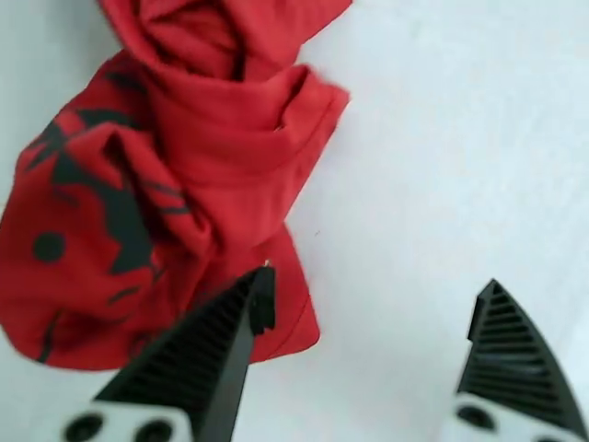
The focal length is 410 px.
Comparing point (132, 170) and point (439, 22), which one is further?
point (439, 22)

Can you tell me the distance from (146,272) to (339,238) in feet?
0.289

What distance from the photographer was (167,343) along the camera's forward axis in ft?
0.312

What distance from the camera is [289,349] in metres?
0.191

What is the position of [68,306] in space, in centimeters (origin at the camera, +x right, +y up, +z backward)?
(-7.3, -2.7, -13.5)

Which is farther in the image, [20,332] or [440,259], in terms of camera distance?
[440,259]

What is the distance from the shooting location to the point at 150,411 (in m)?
0.074

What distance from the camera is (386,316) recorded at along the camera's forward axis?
0.198 m

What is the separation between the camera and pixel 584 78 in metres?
0.162

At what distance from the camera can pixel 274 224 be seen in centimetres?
15.7

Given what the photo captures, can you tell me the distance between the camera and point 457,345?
0.196 metres

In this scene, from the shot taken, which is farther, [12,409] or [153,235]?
[12,409]

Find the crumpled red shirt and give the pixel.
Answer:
[184,167]

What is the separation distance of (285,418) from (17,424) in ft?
0.558

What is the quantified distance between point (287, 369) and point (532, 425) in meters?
0.155

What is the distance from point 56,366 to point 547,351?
15.4 centimetres

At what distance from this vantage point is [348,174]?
185mm

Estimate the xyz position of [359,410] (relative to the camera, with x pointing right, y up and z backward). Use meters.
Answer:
(0.033, -0.096, -0.213)
